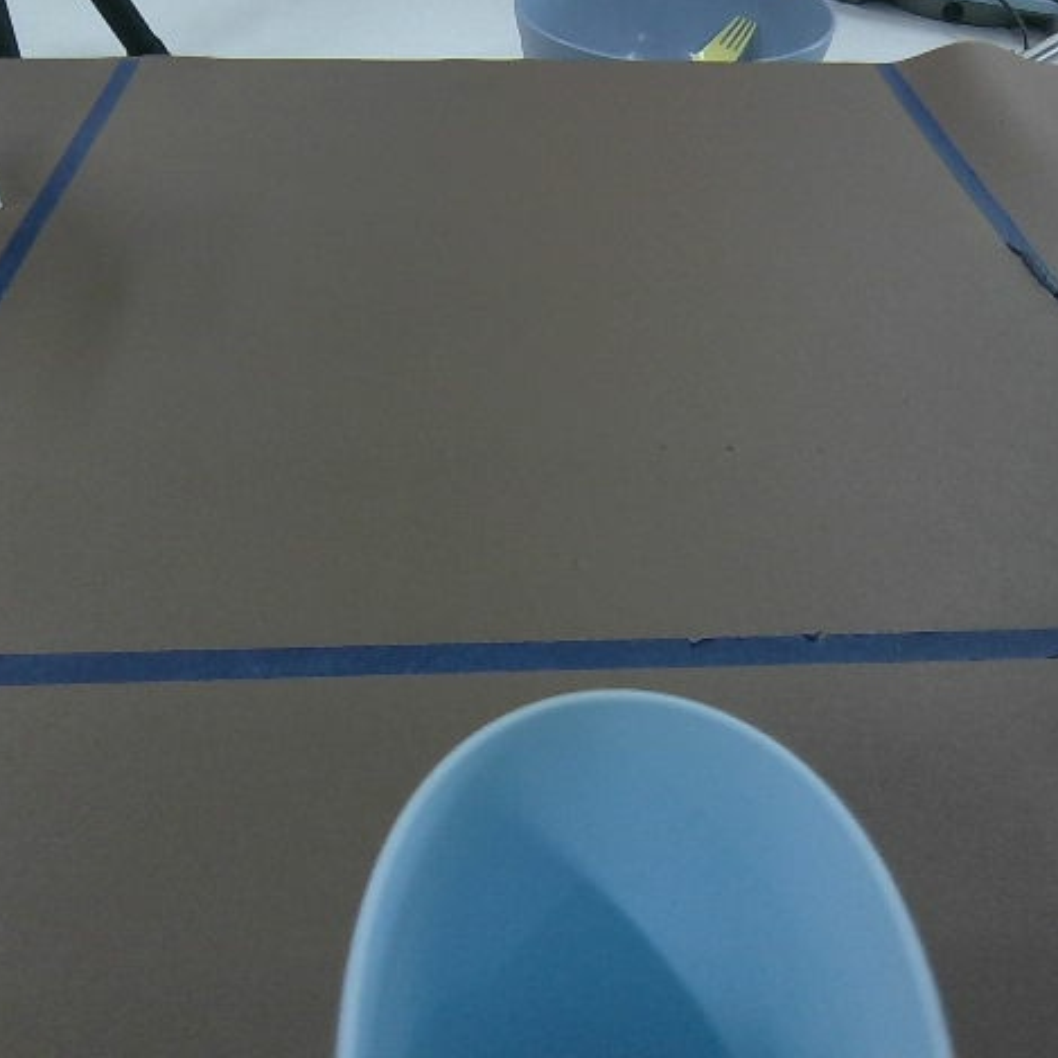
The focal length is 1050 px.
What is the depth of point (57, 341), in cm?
36.5
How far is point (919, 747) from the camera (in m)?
0.256
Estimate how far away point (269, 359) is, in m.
0.360
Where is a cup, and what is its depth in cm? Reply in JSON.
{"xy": [641, 878], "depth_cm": 16.6}
